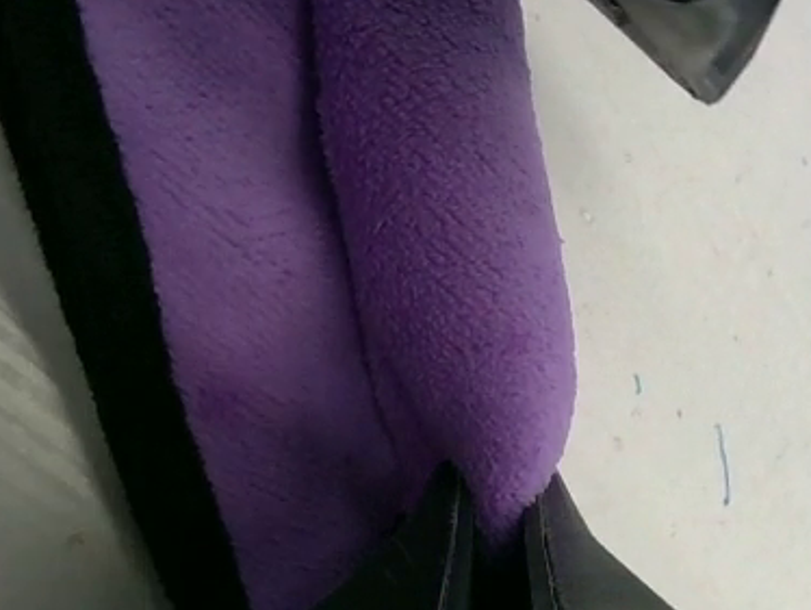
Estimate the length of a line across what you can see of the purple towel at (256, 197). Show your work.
Actual span ≈ 8.2 cm
Edges: (53, 268), (530, 102)
Span in pixels = √((530 − 53)² + (268 − 102)²) = 505 px
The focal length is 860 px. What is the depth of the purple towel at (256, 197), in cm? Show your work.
Depth = focal length × actual span / span in pixels = 860 × 8.2 / 505 = 14.0 cm
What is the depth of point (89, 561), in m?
0.137
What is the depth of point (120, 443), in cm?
13.8
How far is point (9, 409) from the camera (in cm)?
13.1
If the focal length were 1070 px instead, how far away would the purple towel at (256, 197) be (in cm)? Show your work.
Depth = focal length × actual span / span in pixels = 1070 × 8.2 / 505 = 17.4 cm
